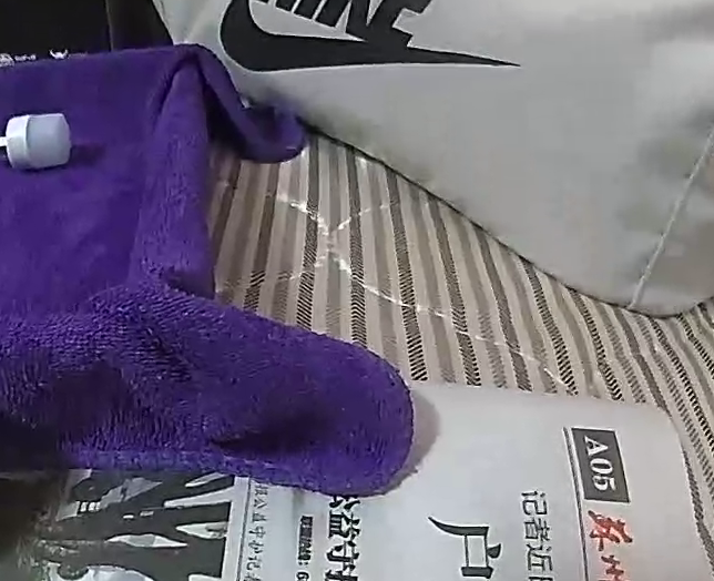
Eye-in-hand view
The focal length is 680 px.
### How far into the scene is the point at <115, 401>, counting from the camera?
It's about 5.1 in away.

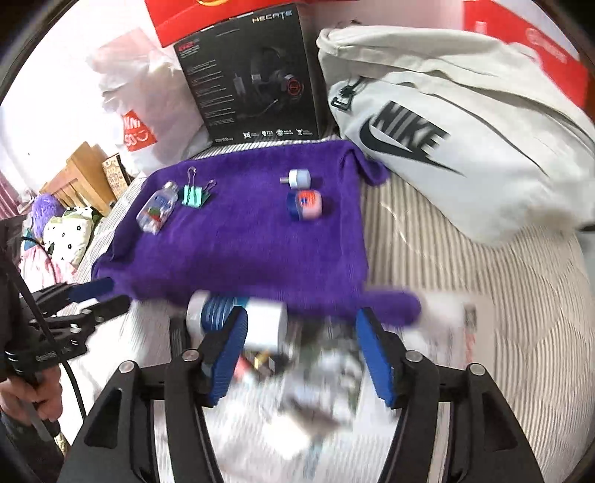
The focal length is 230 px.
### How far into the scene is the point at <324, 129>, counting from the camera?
It's about 13.5 in away.

